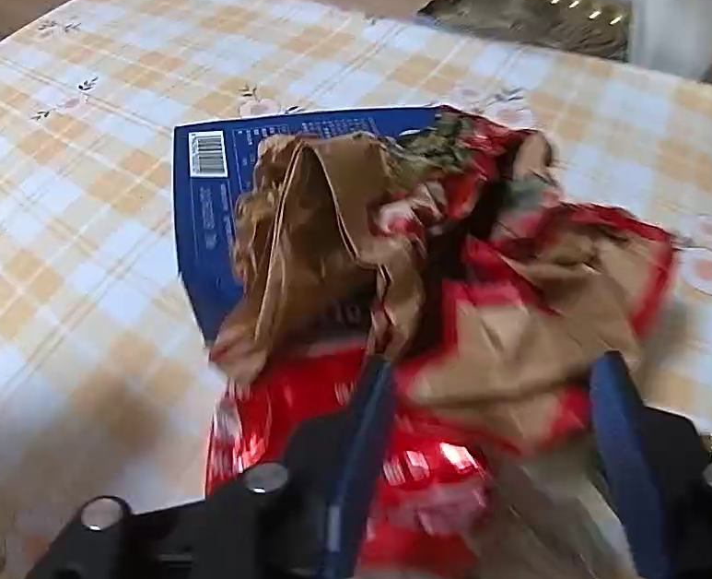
How far off is the point at (x=507, y=577) from the point at (x=563, y=287)? In cm, please.
=> 11.2 cm
Estimate the distance from the camera to the point at (x=309, y=371). In cm, please.
=> 19.0 cm
What is the distance between the camera and the point at (x=124, y=161)? In cm, please.
=> 35.1 cm
Which has the larger distance to the camera, the point at (x=507, y=577) or the point at (x=575, y=201)?
=> the point at (x=575, y=201)
Would you say the point at (x=433, y=299) or the point at (x=692, y=169) is farther from the camera?
=> the point at (x=692, y=169)
Give me the depth of the point at (x=563, y=287). In cm, please.
=> 17.7 cm
What's the straight distance from the point at (x=575, y=201) over to the point at (x=692, y=169)? In cm, please.
=> 10.7 cm
What distance is there between the point at (x=124, y=161) and the point at (x=309, y=371)? In cm, please.
=> 23.9 cm
